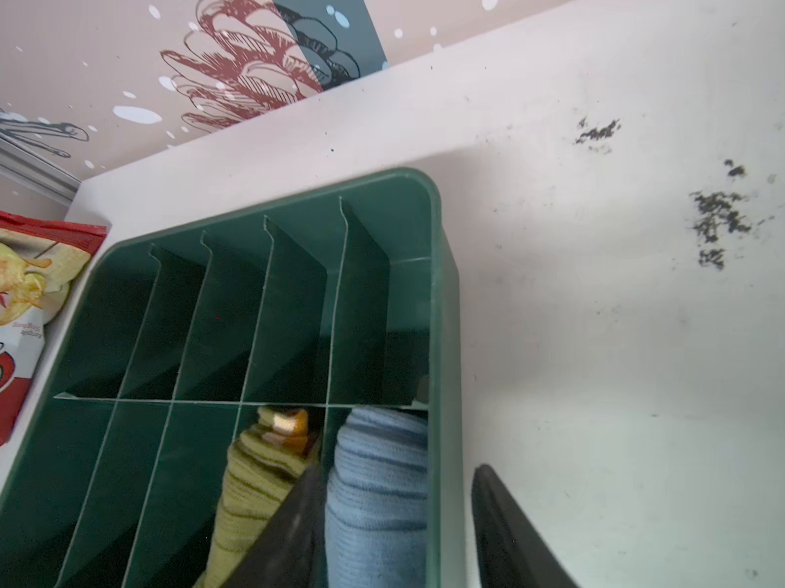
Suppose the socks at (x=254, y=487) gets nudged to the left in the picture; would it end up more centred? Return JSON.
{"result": "no"}
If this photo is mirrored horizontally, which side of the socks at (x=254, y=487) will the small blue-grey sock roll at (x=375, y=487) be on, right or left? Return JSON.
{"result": "left"}
